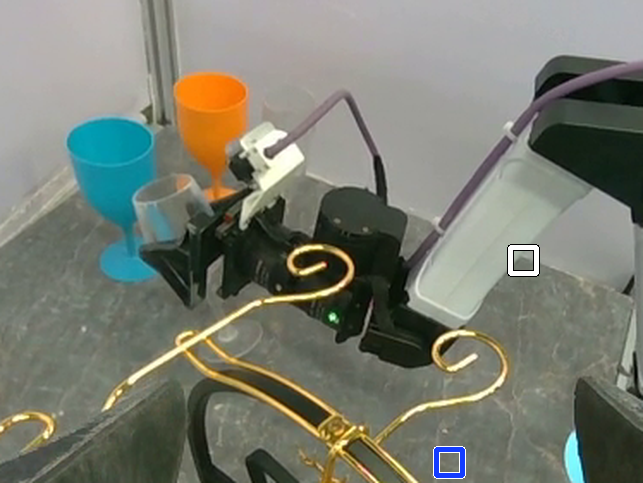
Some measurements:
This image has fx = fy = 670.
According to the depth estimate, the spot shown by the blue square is 62.8 centimeters from the camera.
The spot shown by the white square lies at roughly 85.9 centimeters from the camera.
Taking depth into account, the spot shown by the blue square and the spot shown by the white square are 33.1 centimeters apart.
